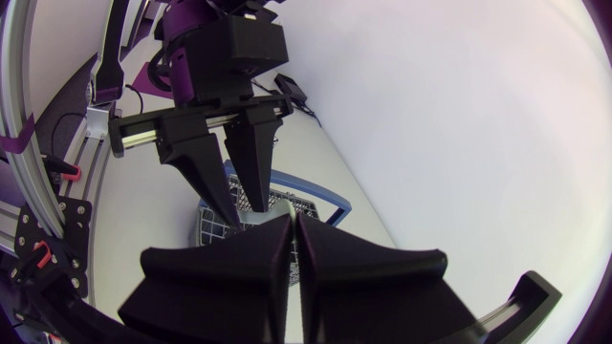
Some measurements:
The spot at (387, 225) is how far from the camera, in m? approximately 0.777 m
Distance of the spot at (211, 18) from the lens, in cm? approximately 13.7 cm
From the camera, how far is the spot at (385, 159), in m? approximately 0.830 m
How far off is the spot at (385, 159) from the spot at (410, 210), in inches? approximately 9.2 in
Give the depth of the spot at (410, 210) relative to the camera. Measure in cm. approximately 71.6 cm
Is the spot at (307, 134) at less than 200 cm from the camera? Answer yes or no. yes
